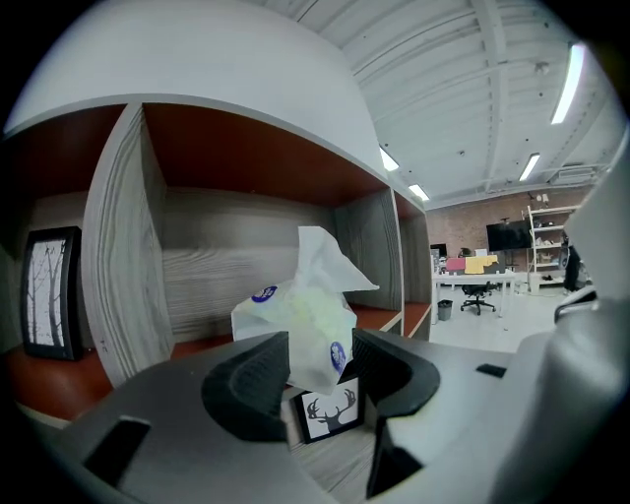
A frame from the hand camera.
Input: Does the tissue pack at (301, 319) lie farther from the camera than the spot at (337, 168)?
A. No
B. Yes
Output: A. No
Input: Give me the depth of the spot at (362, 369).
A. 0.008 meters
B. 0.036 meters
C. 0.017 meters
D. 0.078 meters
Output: D. 0.078 meters
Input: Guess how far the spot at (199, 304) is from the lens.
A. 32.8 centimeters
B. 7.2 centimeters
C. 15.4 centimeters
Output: C. 15.4 centimeters
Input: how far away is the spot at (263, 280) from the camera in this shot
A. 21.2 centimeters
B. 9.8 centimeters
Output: A. 21.2 centimeters
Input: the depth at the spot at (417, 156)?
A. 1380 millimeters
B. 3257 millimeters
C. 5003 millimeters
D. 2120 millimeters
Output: D. 2120 millimeters
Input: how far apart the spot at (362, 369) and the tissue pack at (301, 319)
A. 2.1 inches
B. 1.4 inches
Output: A. 2.1 inches
